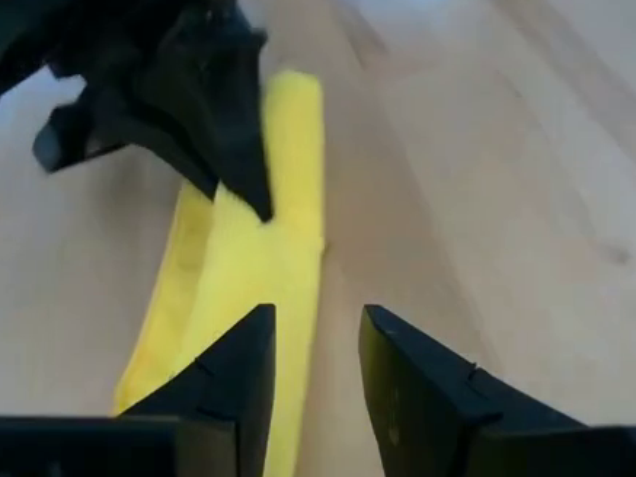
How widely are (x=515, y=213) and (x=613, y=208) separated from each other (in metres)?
0.041

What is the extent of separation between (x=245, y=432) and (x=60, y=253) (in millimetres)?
234

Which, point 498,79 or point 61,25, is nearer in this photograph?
point 61,25

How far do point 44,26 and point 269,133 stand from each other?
0.100 meters

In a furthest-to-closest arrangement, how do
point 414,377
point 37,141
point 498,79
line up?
point 498,79 > point 37,141 > point 414,377

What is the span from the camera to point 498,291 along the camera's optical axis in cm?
20.9

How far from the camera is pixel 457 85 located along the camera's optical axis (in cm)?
28.5

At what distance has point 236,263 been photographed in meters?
0.196

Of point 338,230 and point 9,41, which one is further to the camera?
point 338,230

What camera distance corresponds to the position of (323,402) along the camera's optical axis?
0.191 metres

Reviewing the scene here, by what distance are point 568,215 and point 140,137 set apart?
19.8 cm

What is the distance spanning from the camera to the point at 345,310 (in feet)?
0.696

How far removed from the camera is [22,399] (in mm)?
206

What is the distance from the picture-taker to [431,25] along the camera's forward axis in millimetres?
321

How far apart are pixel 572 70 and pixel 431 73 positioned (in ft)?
0.250

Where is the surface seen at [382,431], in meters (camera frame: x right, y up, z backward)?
(0.012, -0.036, -0.088)

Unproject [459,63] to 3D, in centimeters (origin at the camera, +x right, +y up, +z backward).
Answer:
(8.5, 10.6, -29.6)

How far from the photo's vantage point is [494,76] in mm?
285

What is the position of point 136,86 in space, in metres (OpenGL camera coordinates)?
(-0.078, 0.065, -0.196)

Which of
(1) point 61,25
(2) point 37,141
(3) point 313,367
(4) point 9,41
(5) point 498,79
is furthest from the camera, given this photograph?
(5) point 498,79

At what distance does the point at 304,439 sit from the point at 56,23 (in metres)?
0.180

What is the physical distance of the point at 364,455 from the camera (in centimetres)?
17.8

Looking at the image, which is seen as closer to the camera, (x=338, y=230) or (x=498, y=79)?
(x=338, y=230)
